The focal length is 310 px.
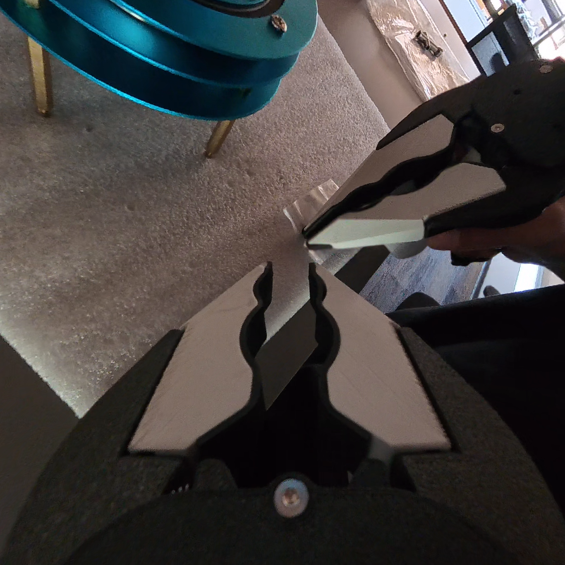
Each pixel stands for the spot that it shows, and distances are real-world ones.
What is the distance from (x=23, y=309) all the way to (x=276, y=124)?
17.3 cm

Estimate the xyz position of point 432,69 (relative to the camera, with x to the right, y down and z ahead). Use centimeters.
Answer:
(19.3, -27.1, 40.2)

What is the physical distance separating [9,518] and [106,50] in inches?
5.88

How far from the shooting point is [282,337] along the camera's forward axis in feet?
0.546

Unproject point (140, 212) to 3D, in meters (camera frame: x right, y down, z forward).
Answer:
(-0.063, -0.031, 0.145)

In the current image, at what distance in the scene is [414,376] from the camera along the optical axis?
7.6 cm

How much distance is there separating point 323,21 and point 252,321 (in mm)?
315

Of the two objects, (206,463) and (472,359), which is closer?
(206,463)

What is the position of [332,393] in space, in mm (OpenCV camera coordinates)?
(12, 27, 73)

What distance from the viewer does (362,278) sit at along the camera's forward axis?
0.717 ft

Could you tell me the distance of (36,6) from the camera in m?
0.099

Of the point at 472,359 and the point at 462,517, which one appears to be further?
the point at 472,359

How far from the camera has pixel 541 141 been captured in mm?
146

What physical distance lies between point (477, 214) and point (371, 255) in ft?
0.287

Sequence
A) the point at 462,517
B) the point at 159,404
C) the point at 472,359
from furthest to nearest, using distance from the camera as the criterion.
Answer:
the point at 472,359 → the point at 159,404 → the point at 462,517

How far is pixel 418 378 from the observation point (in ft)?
0.249

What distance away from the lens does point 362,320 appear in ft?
0.315

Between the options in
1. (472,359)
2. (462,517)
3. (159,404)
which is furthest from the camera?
(472,359)

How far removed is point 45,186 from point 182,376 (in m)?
0.104

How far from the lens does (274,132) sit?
207 millimetres

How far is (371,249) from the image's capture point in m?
0.231

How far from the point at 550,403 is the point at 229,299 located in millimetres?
197

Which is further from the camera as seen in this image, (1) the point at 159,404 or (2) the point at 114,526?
(1) the point at 159,404
